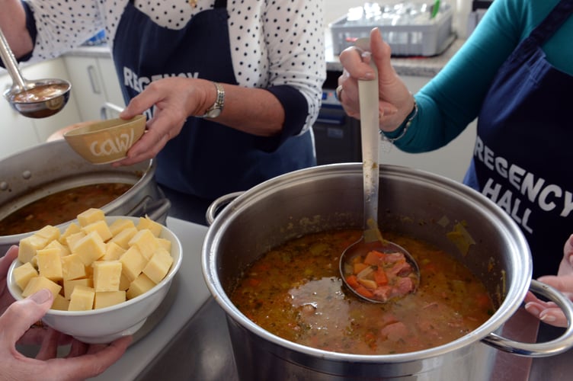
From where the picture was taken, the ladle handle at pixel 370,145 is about 31 in away.
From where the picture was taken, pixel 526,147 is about 36 in away.
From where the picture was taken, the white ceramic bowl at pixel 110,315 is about 26 in away.
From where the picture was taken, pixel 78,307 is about 26 in away.
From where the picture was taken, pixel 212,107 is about 39 in away.
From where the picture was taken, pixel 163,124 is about 35 in away.
